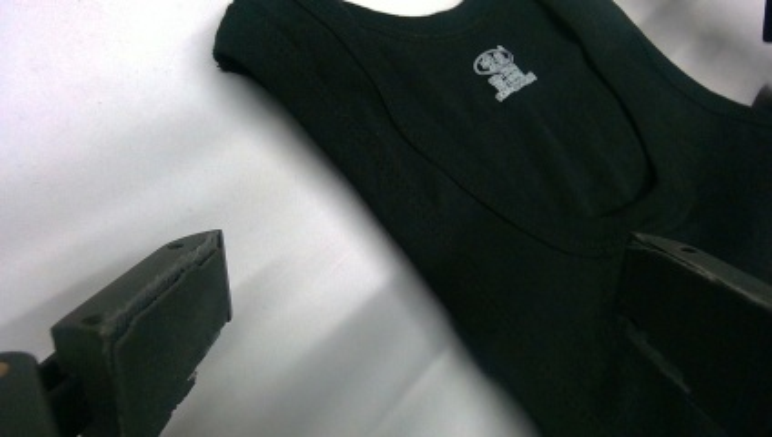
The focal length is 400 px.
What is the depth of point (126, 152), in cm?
11.7
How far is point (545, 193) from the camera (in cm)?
15.6
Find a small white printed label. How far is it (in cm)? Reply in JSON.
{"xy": [503, 73], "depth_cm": 17.4}
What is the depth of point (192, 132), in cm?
12.5
